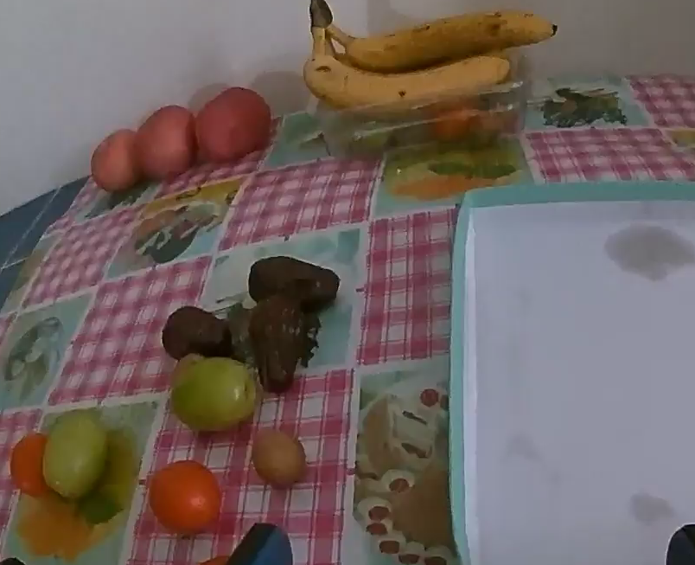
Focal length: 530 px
If I'm looking through this camera, how far away is point column 209, row 339?
A: 17.2 in B: 8.8 in C: 12.3 in
Answer:
C
What's nearer the camera in this picture, point column 693, row 533 or point column 668, row 178?
A: point column 693, row 533 B: point column 668, row 178
Answer:
A
From where the camera is, is point column 81, row 128 the more distant one compared to point column 256, row 210?
A: Yes B: No
Answer:
A
How far away from the viewer does point column 436, row 166 sit?
A: 16.1 in B: 9.1 in C: 5.1 in D: 28.6 in
Answer:
A
What's the depth of point column 516, row 201 in this frame?
A: 4.2 in B: 2.4 in C: 7.2 in D: 12.4 in
Answer:
D
How far apart, point to point, are point column 668, row 178 and point column 209, row 339?
A: 5.9 in B: 12.9 in
Answer:
B
